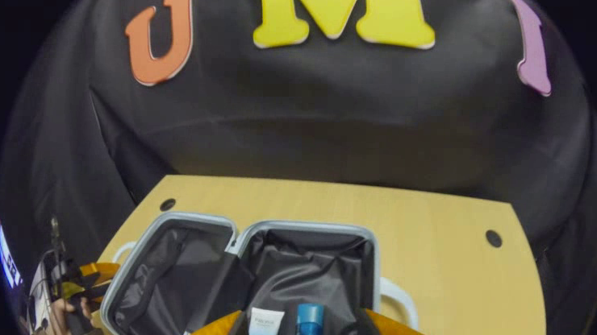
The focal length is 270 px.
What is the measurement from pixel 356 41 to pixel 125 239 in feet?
2.422

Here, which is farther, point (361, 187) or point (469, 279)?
point (361, 187)

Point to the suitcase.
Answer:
(302, 239)

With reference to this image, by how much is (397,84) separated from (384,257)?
1.300 feet

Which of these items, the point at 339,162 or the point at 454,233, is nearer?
the point at 454,233

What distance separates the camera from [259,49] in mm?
500

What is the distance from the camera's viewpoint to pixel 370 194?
613 mm

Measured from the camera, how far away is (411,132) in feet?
1.835

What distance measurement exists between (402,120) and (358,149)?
127 mm

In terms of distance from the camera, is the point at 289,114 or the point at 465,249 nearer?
the point at 465,249

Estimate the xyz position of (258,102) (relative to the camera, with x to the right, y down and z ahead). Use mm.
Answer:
(-85, -167, 570)

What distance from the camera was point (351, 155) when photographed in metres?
0.614

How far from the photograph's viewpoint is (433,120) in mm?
533

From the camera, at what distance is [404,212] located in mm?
551

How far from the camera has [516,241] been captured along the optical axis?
0.423 metres

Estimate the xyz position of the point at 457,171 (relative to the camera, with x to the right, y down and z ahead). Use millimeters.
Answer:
(397, -11, 590)

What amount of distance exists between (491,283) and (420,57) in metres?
0.515

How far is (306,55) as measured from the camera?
0.501 m
